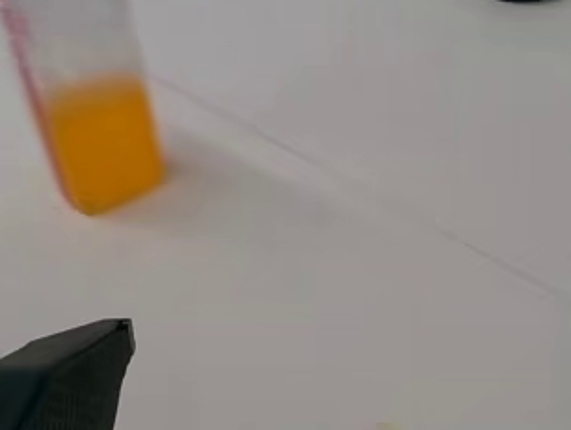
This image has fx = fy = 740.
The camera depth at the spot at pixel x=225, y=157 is 0.421 m.
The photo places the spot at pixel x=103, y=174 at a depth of 0.384 m.
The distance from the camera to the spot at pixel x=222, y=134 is 0.443 m.
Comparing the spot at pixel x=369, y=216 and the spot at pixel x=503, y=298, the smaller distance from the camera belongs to the spot at pixel x=503, y=298.
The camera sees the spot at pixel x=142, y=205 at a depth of 0.387 m.
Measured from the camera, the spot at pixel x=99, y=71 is 0.369 m away.
